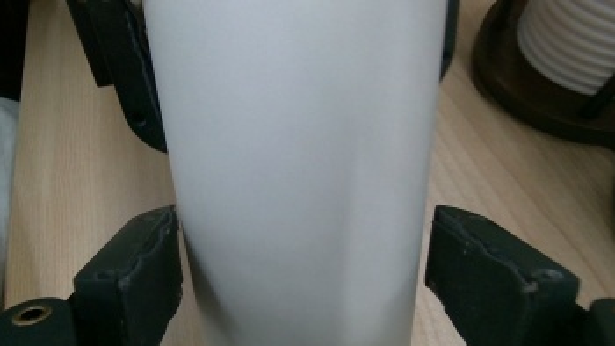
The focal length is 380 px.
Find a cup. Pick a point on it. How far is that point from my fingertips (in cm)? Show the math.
Where the fingertips would meet: at (303, 232), depth ≈ 11.2 cm
Cup: at (297, 202), depth ≈ 6.8 cm
Ahead = object depth - fingertip depth = 6.8 - 11.2 = -4.4 cm
Right of the fingertips ≈ -0.4 cm
Down from the fingertips ≈ -0.8 cm
Total distance = √(ahead² + right² + down²) = √((-4.4)² + (-0.4)² + (-0.8)²) = 4.5 cm
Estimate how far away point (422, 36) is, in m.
0.064
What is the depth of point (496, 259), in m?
0.071
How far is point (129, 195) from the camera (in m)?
0.201
